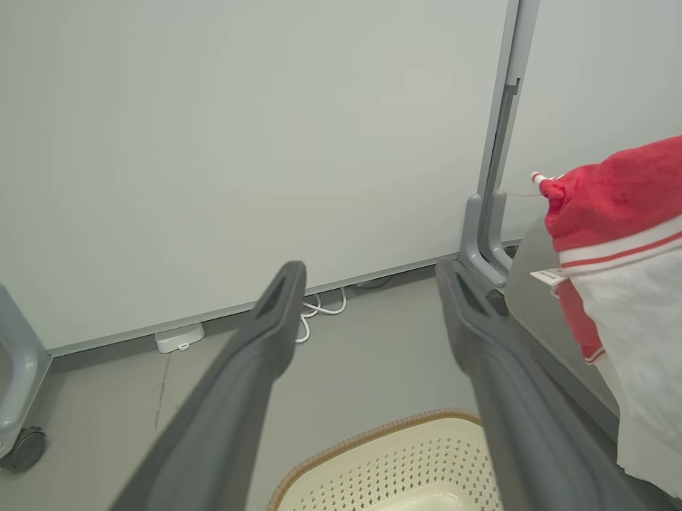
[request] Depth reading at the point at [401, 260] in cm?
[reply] Estimated at 86.4 cm.
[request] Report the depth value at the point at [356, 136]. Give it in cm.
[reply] 66.9 cm, roughly.
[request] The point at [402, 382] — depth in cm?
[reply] Estimated at 68.2 cm.
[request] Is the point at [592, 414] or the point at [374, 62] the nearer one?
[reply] The nearer one is the point at [592, 414].
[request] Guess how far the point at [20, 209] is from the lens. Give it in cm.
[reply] Roughly 57.5 cm from the viewpoint.
